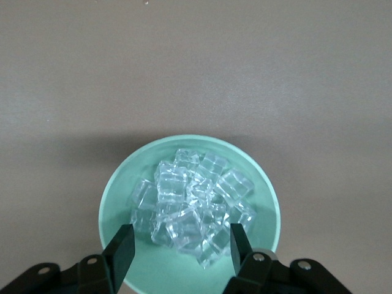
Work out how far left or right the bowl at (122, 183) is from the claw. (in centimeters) 4.9 cm left
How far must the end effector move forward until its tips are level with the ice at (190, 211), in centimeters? roughly 4.0 cm
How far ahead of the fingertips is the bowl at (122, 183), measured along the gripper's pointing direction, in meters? roughly 0.030 m
